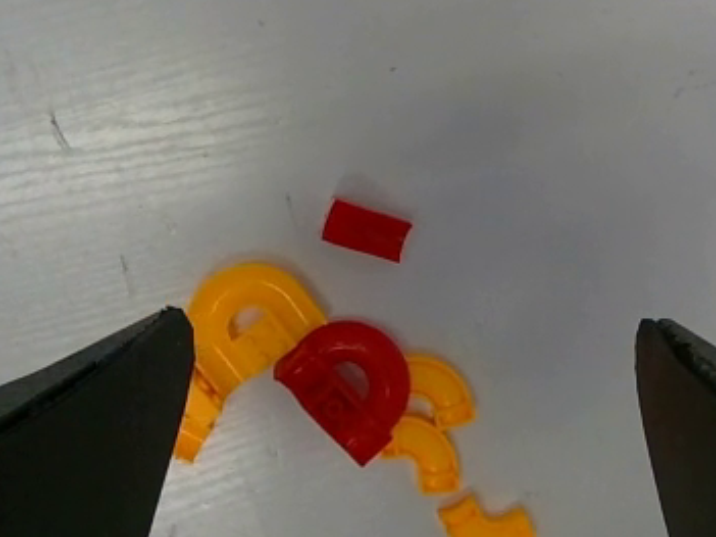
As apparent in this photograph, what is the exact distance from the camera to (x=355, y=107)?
30.0cm

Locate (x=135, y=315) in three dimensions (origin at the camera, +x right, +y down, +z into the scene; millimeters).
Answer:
(-81, 17, 304)

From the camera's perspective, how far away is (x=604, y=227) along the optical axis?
31.6cm

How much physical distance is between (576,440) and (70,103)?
235 mm

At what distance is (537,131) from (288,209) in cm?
10.1

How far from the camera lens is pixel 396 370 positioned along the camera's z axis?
308mm

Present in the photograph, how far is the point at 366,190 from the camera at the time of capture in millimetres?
306

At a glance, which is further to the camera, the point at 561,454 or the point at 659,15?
the point at 561,454

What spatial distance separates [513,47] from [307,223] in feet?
0.34

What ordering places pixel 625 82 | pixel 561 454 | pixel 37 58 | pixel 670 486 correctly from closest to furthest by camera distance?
pixel 670 486
pixel 37 58
pixel 625 82
pixel 561 454

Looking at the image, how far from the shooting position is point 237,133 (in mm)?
298

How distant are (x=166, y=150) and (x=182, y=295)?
5.4cm

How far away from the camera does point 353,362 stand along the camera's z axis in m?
0.31

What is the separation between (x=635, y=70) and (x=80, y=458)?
26.8 cm

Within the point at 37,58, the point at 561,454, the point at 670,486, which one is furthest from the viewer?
the point at 561,454

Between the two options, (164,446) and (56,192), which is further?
(56,192)

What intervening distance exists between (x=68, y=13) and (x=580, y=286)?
0.713ft

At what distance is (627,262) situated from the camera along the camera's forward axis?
1.048ft

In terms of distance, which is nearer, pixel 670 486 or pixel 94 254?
pixel 670 486

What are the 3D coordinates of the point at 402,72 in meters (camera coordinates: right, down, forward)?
(0.017, -0.074, 0.300)

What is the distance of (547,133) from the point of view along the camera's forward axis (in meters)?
0.31

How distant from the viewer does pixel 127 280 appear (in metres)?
0.30

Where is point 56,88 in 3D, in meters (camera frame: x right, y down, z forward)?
(-0.106, -0.063, 0.290)
